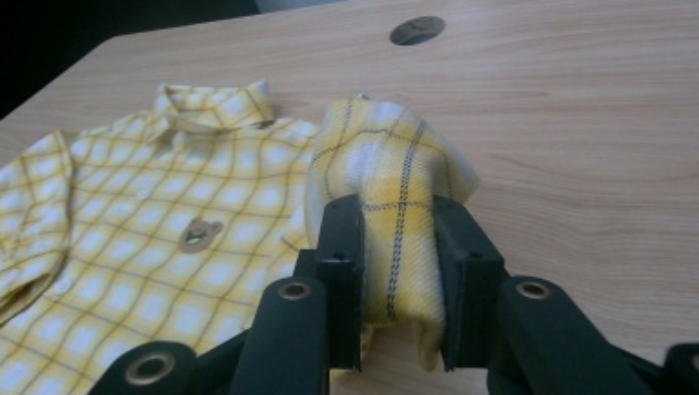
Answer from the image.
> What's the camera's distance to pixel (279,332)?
Maybe 61 millimeters.
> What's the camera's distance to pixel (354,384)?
Maybe 165 millimeters.
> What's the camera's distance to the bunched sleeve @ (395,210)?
Maybe 101 millimeters.
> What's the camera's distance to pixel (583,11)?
Maybe 290 millimeters.
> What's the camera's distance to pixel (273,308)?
Maybe 66 millimeters.
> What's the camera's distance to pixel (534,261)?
Maybe 175 millimeters.
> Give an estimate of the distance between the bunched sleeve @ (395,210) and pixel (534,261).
That's roughly 106 millimeters.
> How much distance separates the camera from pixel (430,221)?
The depth is 97 millimeters.
